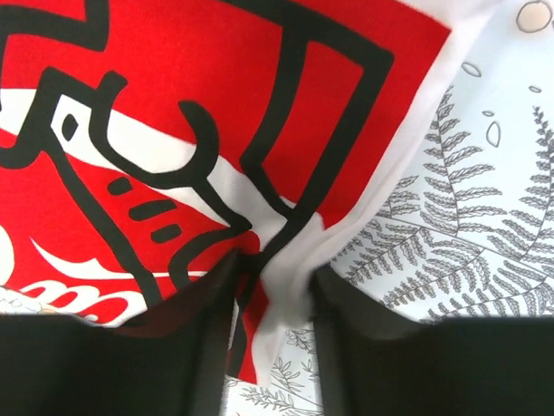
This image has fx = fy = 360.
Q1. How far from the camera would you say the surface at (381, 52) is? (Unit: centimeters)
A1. 9.8 cm

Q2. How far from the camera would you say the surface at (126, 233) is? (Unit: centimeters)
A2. 13.5 cm

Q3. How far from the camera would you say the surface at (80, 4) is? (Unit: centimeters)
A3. 9.8 cm

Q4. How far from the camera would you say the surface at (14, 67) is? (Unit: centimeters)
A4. 10.9 cm

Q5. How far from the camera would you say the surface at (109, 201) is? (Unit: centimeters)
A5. 12.8 cm

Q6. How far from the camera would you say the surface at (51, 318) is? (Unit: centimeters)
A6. 3.4 cm

